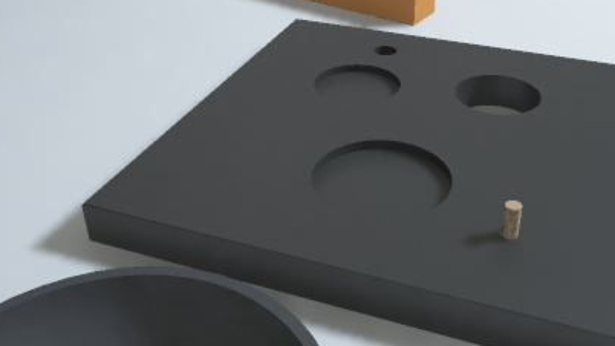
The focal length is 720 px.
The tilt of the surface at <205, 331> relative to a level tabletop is 51°.
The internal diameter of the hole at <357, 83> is 3.6 cm.
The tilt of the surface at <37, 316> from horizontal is 72°.
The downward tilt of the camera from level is 34°.
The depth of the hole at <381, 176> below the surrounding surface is 0.4 cm.
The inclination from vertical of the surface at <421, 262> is 90°.
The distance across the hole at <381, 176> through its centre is 4.7 cm.
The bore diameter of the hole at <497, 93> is 3.5 cm.
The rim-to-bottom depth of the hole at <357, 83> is 0.4 cm.
